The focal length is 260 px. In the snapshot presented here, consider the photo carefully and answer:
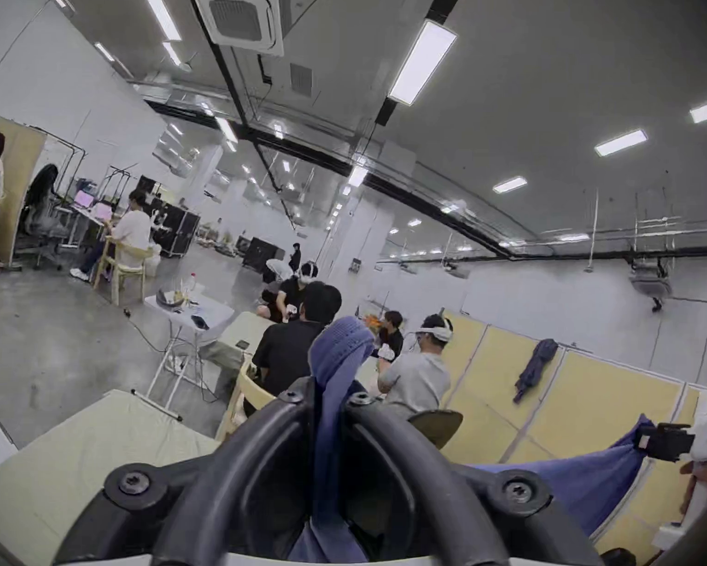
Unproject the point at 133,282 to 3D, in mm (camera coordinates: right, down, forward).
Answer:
(-3129, 46, 2873)

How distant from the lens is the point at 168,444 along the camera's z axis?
65.0 cm

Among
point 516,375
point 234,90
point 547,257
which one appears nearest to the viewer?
point 516,375

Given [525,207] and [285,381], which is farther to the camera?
[525,207]

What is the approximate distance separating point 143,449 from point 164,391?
1166 mm

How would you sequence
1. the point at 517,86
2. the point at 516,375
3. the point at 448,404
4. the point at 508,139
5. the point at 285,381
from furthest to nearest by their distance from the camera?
the point at 508,139, the point at 517,86, the point at 448,404, the point at 516,375, the point at 285,381

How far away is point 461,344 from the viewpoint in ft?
8.786

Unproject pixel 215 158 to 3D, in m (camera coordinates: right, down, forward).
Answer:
(-3.829, -3.462, 6.067)

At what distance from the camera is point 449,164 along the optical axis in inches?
247.57

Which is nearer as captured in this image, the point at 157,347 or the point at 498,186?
the point at 157,347

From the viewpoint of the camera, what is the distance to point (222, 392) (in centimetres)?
180.0

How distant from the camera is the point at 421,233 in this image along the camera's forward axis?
25.546ft

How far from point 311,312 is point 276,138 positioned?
5781 millimetres

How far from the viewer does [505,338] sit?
211.3 centimetres

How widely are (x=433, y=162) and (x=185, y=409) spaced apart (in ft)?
24.442

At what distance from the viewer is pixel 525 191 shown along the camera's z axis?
5637mm

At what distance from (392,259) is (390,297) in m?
1.153

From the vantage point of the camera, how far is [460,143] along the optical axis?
5196mm

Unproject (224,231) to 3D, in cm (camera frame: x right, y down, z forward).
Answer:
(-376.9, -149.9, 697.5)

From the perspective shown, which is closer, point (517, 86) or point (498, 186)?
point (517, 86)

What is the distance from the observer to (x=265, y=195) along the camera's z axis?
283.08 inches

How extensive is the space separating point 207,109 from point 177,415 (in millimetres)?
6957

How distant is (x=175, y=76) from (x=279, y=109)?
350.5cm
